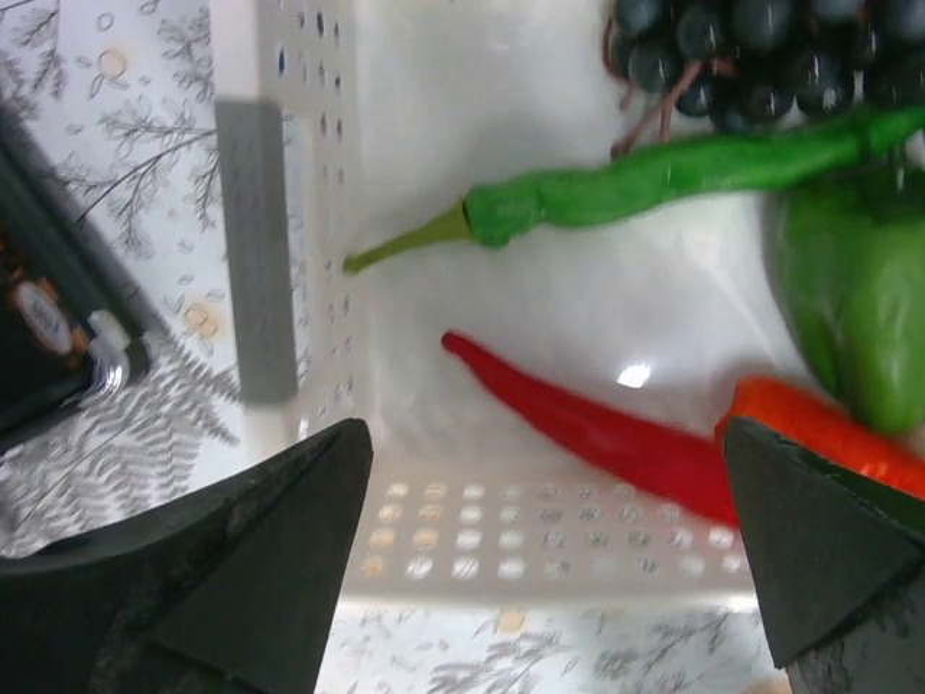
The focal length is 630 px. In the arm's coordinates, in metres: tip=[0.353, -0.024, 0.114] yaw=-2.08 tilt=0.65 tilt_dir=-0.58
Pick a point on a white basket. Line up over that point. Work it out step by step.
White basket: at (460, 87)
Where the gripper would land: (534, 340)
Offset right in the picture ≈ -0.026 m
Offset up in the picture ≈ 0.094 m
Picture right, in the arm's axes = (cos(yaw), sin(yaw)) = (cos(-2.08), sin(-2.08)) = (-0.487, -0.873)
Picture up, in the arm's axes = (-sin(yaw), cos(yaw)) = (0.873, -0.487)
Move = offset right × picture right + offset up × picture up = -0.026 × (-0.487, -0.873) + 0.094 × (0.873, -0.487) = (0.095, -0.023) m
Goal = tip + move = (0.353, -0.024) + (0.095, -0.023) = (0.448, -0.047) m
Length of the move = √(0.095² + (-0.023)²) = 0.098 m
Lined up before moving (within 0.02 m)? 0.098 ≥ 0.02, so no
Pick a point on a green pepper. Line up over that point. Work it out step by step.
Green pepper: at (575, 198)
Where the gripper would land: (534, 340)
Offset right in the picture ≈ 0.014 m
Offset up in the picture ≈ 0.055 m
Picture right, in the arm's axes = (cos(yaw), sin(yaw)) = (cos(-2.08), sin(-2.08)) = (-0.487, -0.873)
Picture up, in the arm's axes = (-sin(yaw), cos(yaw)) = (0.873, -0.487)
Move = offset right × picture right + offset up × picture up = 0.014 × (-0.487, -0.873) + 0.055 × (0.873, -0.487) = (0.041, -0.039) m
Goal = tip + move = (0.353, -0.024) + (0.041, -0.039) = (0.394, -0.063) m
Length of the move = √(0.041² + (-0.039)²) = 0.057 m
Lined up before moving (within 0.02 m)? 0.057 ≥ 0.02, so no
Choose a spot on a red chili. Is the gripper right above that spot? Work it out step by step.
Red chili: at (668, 461)
Where the gripper would land: (534, 340)
Offset right in the picture ≈ 0.047 m
Offset up in the picture ≈ -0.039 m
Picture right, in the arm's axes = (cos(yaw), sin(yaw)) = (cos(-2.08), sin(-2.08)) = (-0.487, -0.873)
Picture up, in the arm's axes = (-sin(yaw), cos(yaw)) = (0.873, -0.487)
Move = offset right × picture right + offset up × picture up = 0.047 × (-0.487, -0.873) + (-0.039) × (0.873, -0.487) = (-0.057, -0.022) m
Goal = tip + move = (0.353, -0.024) + (-0.057, -0.022) = (0.296, -0.046) m
Length of the move = √((-0.057)² + (-0.022)²) = 0.061 m
Lined up (within 0.02 m)? 0.061 ≥ 0.02, so no
